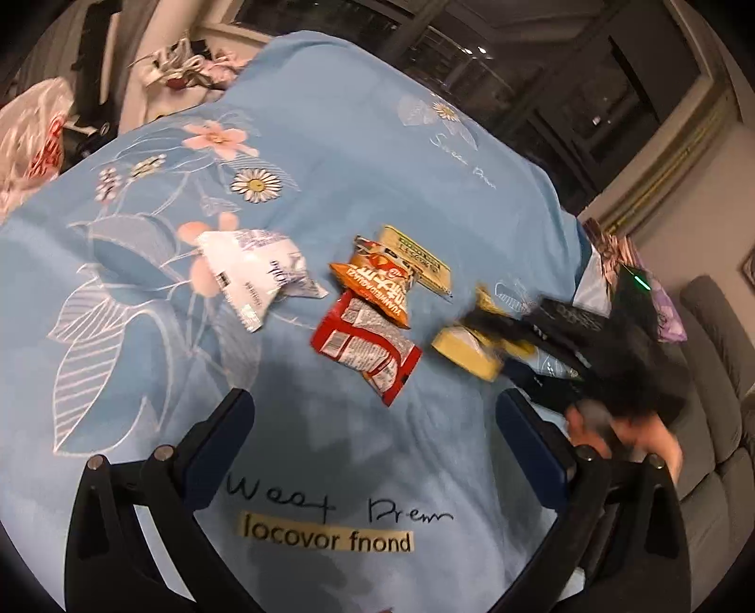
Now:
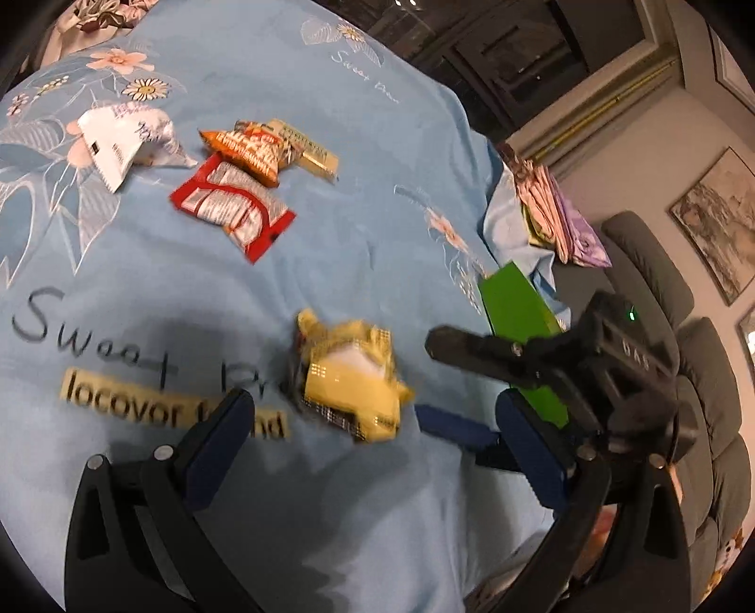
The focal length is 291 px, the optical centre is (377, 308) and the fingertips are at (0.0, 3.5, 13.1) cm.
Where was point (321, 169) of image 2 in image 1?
[437, 287]
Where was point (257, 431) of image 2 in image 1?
[393, 548]
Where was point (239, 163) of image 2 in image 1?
[372, 303]
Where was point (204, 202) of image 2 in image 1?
[345, 349]
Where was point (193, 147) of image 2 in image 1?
[321, 273]
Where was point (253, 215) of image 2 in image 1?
[390, 365]
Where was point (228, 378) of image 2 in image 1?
[373, 511]
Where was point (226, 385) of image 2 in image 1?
[372, 517]
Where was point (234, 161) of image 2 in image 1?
[367, 300]
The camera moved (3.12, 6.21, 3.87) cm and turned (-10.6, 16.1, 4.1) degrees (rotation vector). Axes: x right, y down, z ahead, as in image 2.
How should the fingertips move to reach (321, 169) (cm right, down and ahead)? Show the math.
Same point in image 1: (437, 287)
Lens distortion: too large to triangulate
Depth: about 28.0 cm
Right of the camera: about -6.0 cm
Down from the camera: about -14.7 cm
Offset = (right, down, depth) - fingertips = (-6.0, -14.7, 28.0) - (0.0, 3.5, 13.1) = (-6.0, -18.2, 14.9) cm
Would closing now pinch that exact spot? no
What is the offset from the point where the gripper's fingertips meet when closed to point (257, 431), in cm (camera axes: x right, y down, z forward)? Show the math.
Same point in image 1: (393, 548)
Lens distortion: too large to triangulate
Depth: about 11.1 cm
Right of the camera: about -5.2 cm
Down from the camera: about 5.4 cm
Offset = (right, down, depth) - fingertips = (-5.2, 5.4, 11.1) - (0.0, 3.5, 13.1) = (-5.2, 1.9, -2.0) cm
Would closing now pinch that exact spot? no
